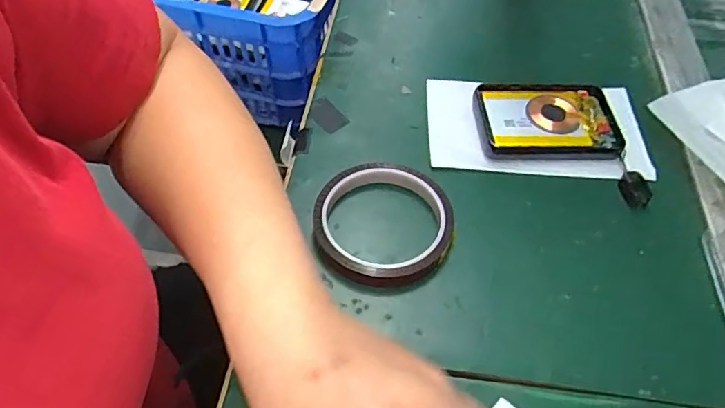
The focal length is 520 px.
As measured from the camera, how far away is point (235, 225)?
0.834ft

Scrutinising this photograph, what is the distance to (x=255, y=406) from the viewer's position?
21.5cm

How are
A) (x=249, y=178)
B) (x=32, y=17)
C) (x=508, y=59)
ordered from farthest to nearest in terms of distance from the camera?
1. (x=508, y=59)
2. (x=249, y=178)
3. (x=32, y=17)

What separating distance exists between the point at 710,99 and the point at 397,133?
0.235m

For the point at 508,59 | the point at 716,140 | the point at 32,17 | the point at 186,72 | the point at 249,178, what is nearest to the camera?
the point at 32,17

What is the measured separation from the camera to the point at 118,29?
25.5cm

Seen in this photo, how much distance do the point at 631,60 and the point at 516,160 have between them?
0.177 m

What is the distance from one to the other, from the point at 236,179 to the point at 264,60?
39.1 cm

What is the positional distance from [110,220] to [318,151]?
0.601 feet

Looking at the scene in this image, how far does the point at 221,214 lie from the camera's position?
10.08 inches

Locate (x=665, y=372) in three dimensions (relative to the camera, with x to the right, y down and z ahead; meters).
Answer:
(0.176, 0.097, 0.299)

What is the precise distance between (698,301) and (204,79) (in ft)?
1.114

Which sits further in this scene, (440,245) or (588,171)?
(588,171)

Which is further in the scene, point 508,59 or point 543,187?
point 508,59

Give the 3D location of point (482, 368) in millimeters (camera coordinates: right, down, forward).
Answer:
(70, 95, 300)

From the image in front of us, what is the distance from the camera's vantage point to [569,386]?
0.964 ft

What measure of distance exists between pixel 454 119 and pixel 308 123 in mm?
118

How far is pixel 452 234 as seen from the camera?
13.56 inches

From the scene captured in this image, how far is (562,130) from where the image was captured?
1.309 feet

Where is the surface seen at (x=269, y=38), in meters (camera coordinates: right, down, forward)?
(-0.104, -0.186, 0.581)

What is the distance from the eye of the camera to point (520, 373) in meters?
0.297

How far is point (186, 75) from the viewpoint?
31.4 cm

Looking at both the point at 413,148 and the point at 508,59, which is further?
the point at 508,59
